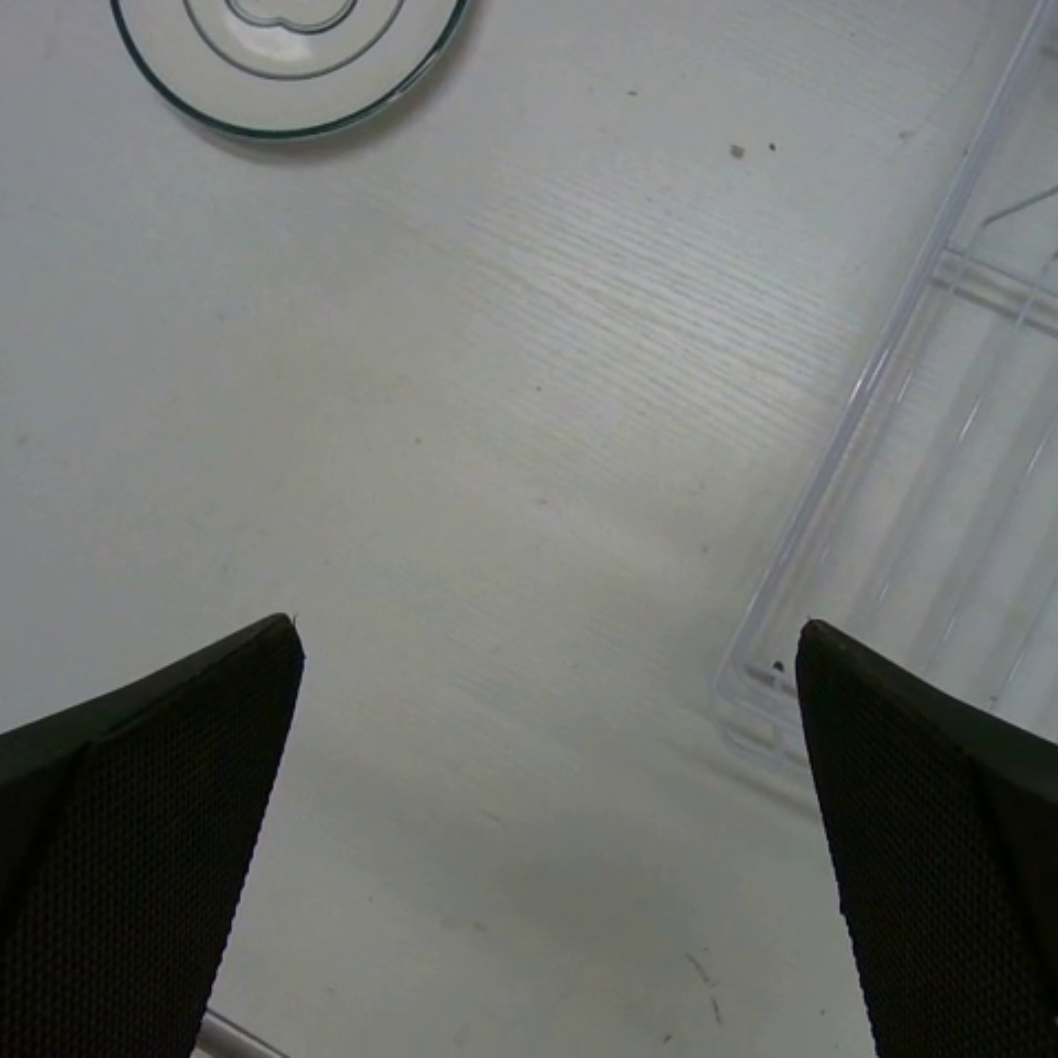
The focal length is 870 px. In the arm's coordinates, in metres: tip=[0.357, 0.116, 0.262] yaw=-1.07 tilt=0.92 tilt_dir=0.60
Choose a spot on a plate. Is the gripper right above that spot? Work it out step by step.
Plate: at (254, 67)
Where the gripper would land: (638, 592)
Error right in the picture: about -0.184 m
Error up in the picture: about 0.249 m
Picture right, in the arm's axes = (cos(yaw), sin(yaw)) = (cos(-1.07), sin(-1.07)) = (0.480, -0.877)
Picture up, in the arm's axes = (-sin(yaw), cos(yaw)) = (0.877, 0.480)
Move = error right * picture right + error up * picture up = -0.184 * (0.480, -0.877) + 0.249 * (0.877, 0.480) = (0.130, 0.281) m
Goal = tip + move = (0.357, 0.116) + (0.130, 0.281) = (0.487, 0.397) m
Distance to move = sqrt(0.130^2 + 0.281^2) = 0.310 m
Lined up (within 0.02 m)? 0.310 >= 0.02, so no
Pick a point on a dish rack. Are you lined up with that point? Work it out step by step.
Dish rack: at (1041, 516)
Where the gripper would land: (638, 592)
Error right in the picture: about 0.177 m
Error up in the picture: about 0.035 m
Picture right, in the arm's axes = (cos(yaw), sin(yaw)) = (cos(-1.07), sin(-1.07)) = (0.480, -0.877)
Picture up, in the arm's axes = (-sin(yaw), cos(yaw)) = (0.877, 0.480)
Move = error right * picture right + error up * picture up = 0.177 * (0.480, -0.877) + 0.035 * (0.877, 0.480) = (0.116, -0.138) m
Goal = tip + move = (0.357, 0.116) + (0.116, -0.138) = (0.473, -0.022) m
Distance to move = sqrt(0.116^2 + (-0.138)^2) = 0.180 m
Lined up (within 0.02 m)? 0.180 >= 0.02, so no
